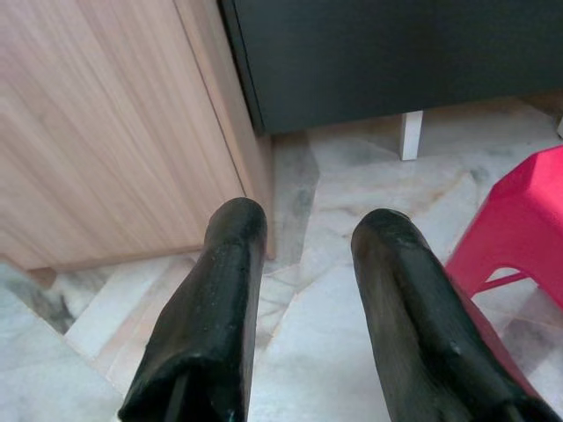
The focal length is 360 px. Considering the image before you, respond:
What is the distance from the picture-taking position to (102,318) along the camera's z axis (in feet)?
2.538

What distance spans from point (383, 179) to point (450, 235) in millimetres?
218

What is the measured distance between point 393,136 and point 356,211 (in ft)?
0.963

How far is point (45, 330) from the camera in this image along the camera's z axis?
78.1 centimetres

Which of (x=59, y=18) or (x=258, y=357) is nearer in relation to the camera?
(x=59, y=18)

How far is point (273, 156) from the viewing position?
980 millimetres

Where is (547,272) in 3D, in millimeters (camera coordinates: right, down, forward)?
(201, 48, 267)

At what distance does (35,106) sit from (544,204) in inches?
23.55

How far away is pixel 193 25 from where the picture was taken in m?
0.418

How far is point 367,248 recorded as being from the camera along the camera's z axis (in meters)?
0.092

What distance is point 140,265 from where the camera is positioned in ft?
2.797

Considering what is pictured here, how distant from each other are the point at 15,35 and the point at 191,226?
15.40 inches

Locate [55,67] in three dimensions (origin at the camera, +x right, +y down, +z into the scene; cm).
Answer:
(-28.6, -18.0, 45.0)

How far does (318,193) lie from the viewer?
912 millimetres

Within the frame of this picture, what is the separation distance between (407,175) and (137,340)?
729 mm

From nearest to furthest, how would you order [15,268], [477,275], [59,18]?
1. [477,275]
2. [59,18]
3. [15,268]

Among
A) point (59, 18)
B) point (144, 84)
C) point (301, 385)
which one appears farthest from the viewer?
point (301, 385)

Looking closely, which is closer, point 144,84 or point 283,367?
point 144,84

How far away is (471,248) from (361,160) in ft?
2.061

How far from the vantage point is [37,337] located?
0.773m

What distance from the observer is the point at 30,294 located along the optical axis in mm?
853

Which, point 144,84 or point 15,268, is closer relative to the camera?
point 144,84

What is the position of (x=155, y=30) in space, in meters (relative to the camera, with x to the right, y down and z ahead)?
(-0.150, -0.212, 0.421)
